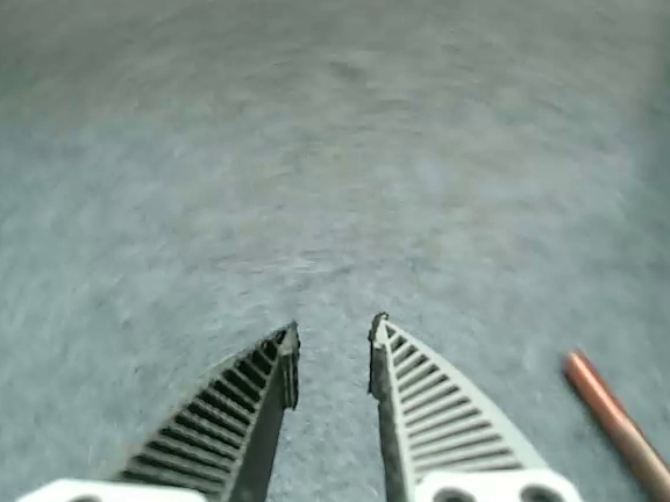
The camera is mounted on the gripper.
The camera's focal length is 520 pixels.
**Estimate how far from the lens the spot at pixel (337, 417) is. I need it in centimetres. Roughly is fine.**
21

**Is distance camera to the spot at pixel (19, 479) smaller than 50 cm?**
yes

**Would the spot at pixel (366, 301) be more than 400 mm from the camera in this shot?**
no

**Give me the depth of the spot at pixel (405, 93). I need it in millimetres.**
305

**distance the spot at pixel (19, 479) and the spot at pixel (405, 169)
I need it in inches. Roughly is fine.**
9

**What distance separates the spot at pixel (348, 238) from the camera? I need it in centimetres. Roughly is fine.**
26

